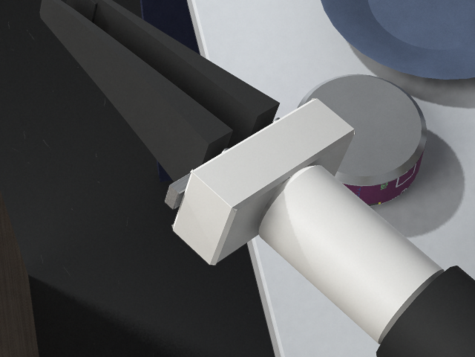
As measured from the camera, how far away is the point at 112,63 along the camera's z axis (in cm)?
52.9

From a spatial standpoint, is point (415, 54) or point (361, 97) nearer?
point (361, 97)

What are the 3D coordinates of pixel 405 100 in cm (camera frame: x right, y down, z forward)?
(10.8, -5.0, 74.7)

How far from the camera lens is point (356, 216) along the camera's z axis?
483 mm

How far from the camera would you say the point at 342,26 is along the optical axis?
799mm

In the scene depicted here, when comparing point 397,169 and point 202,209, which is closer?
point 202,209

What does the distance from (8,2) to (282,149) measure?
51.65 inches

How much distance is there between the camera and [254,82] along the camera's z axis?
31.37 inches

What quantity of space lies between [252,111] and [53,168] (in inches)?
43.39

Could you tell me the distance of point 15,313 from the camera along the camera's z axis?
124.4cm

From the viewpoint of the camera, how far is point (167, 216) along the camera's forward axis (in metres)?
1.55

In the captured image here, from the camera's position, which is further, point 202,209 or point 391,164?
point 391,164

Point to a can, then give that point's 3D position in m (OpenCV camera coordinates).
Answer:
(378, 136), at (0.088, -0.026, 0.732)

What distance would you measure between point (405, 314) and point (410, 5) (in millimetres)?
411

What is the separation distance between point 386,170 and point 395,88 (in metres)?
0.06

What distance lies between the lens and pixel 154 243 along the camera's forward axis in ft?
5.00

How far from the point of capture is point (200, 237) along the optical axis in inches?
19.40

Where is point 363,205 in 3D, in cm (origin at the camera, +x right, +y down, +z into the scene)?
(5.3, 1.1, 49.1)
